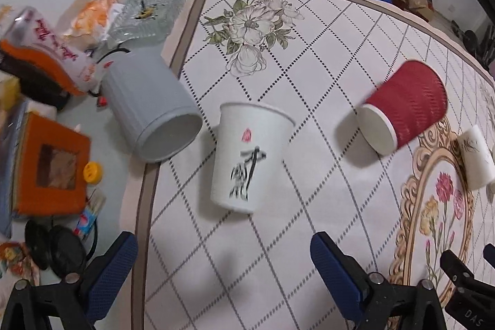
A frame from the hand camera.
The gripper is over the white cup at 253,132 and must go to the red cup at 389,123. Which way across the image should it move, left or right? Right
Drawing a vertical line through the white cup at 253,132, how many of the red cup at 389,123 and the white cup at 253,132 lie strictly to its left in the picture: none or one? None
